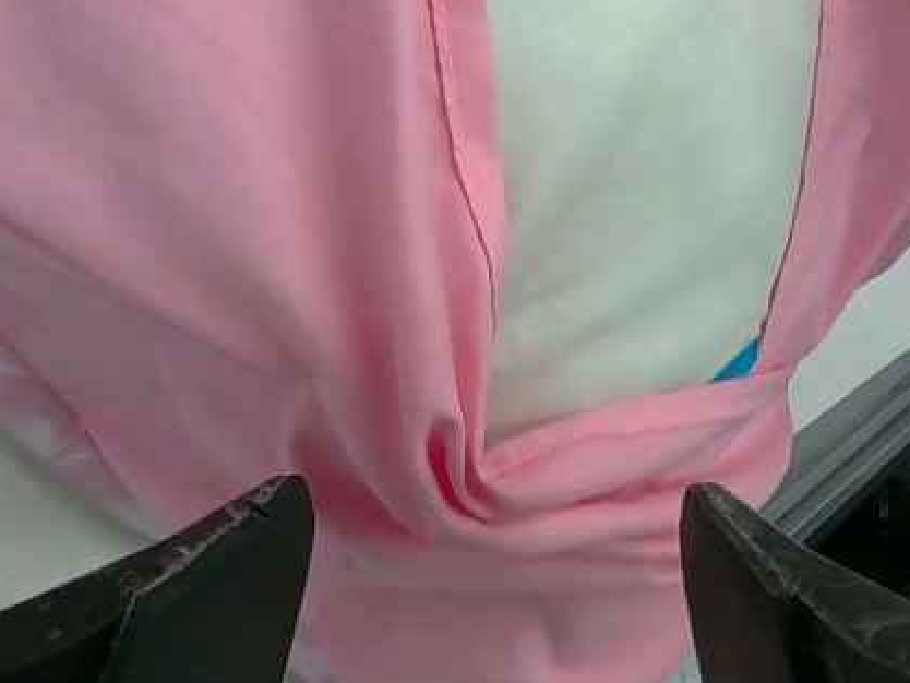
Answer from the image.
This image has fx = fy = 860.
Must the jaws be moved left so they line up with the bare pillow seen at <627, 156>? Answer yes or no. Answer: No
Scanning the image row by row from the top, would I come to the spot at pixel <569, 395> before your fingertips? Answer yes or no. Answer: Yes
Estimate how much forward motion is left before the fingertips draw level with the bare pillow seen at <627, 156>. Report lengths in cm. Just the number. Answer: 8.2
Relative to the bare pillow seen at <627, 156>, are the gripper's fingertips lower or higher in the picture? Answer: Lower
